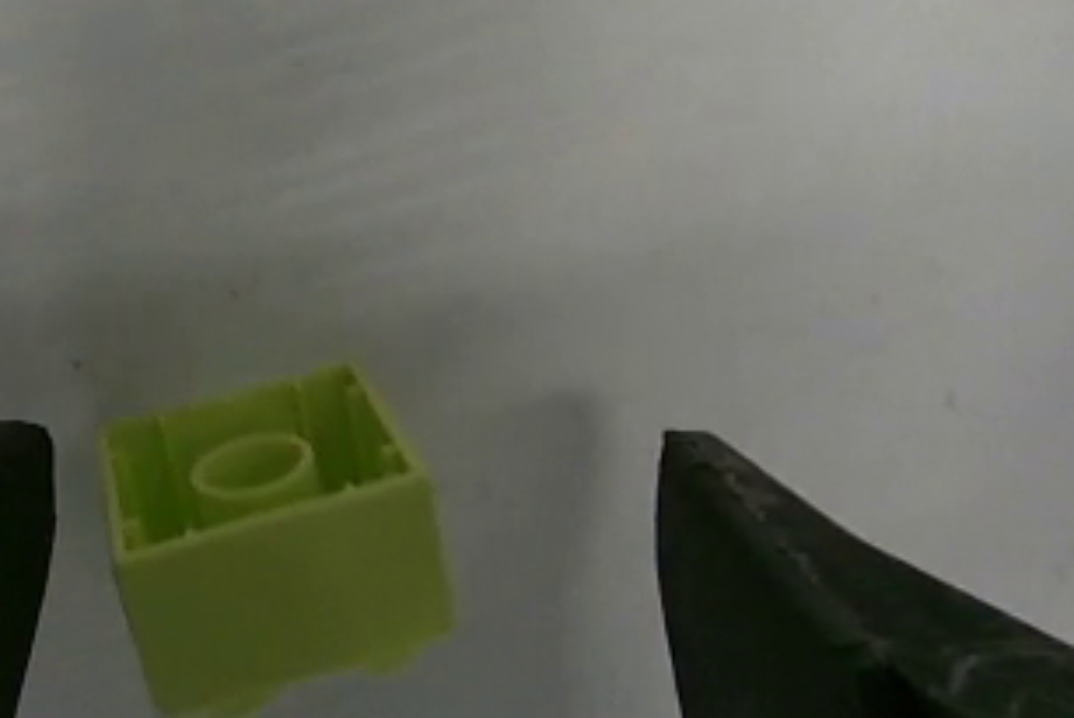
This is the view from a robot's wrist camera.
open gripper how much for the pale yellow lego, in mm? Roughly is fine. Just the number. 32
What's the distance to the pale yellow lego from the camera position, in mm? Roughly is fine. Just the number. 134
